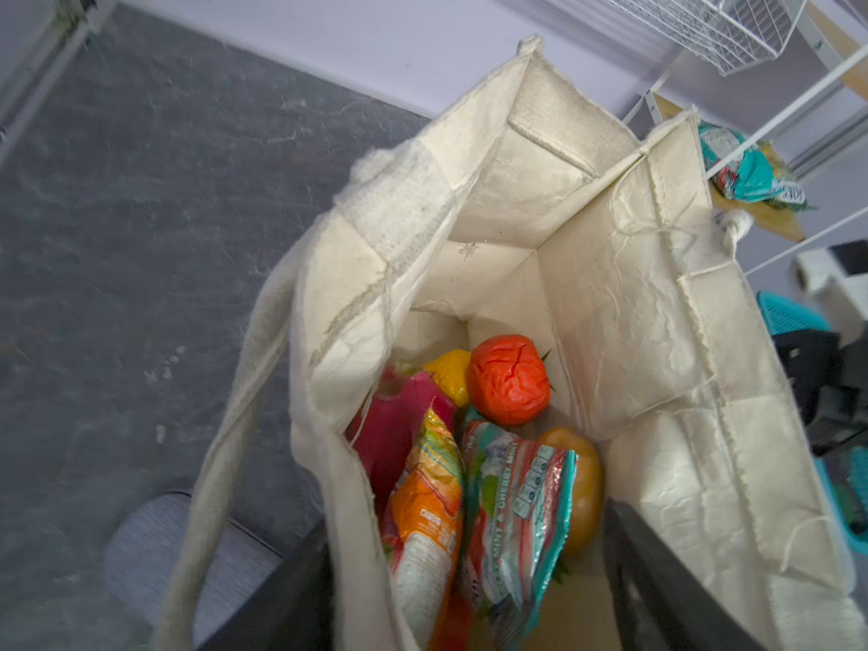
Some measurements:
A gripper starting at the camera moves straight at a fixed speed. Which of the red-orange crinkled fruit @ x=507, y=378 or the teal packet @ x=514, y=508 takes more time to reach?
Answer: The red-orange crinkled fruit.
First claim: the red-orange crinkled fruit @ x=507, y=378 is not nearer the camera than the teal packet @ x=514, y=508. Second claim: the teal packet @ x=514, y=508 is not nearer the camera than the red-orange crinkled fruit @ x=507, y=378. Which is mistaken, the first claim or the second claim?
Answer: The second claim.
